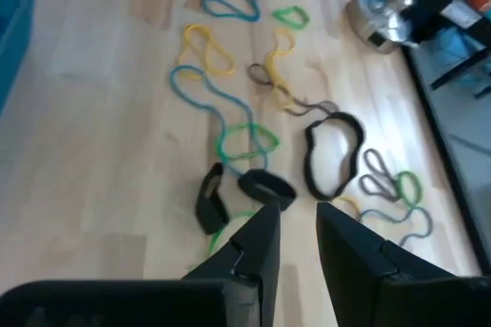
From the tips of the fingers, how far forward along the approach axis is the blue bin near (10, 41), in centimeters? Leave out the unit. 10.5
what in-plane offset gets the end effector aligned with the blue bin near (10, 41) in the wrist cam view
I need it in centimeters. Leave out the unit. Count right and up as positive. (-17.4, +6.3)
